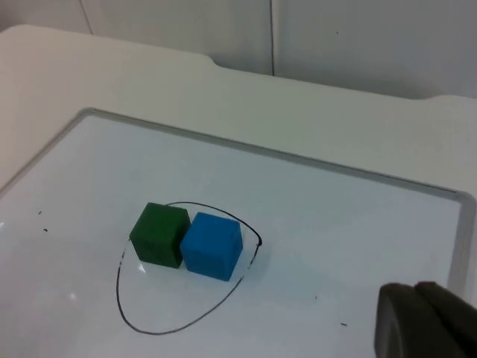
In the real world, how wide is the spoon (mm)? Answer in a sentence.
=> No spoon in view, so I can't say.
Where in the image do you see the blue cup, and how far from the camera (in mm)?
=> I can't find the blue cup in this picture.
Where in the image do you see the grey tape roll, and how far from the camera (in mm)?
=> I don't see a grey tape roll.
